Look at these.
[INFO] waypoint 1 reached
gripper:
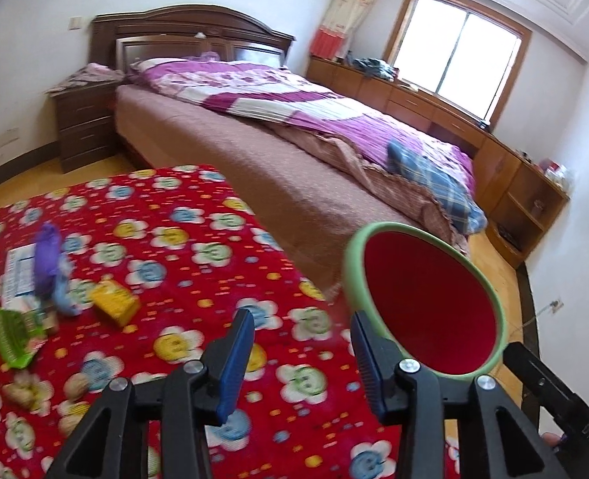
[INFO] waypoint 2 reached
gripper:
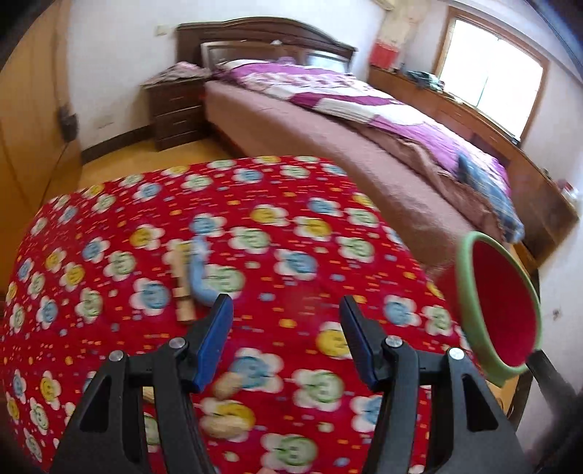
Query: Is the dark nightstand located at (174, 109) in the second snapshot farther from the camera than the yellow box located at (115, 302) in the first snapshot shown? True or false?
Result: True.
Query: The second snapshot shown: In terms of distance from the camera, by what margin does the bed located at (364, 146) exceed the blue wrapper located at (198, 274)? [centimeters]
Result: 56.1
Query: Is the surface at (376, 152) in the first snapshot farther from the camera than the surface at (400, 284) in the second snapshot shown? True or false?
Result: True.
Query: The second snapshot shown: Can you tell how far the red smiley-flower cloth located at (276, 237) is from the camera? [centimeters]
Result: 24.1
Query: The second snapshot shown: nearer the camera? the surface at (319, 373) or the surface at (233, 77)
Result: surface at (319, 373)
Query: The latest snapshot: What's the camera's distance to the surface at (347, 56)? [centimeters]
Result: 199.1
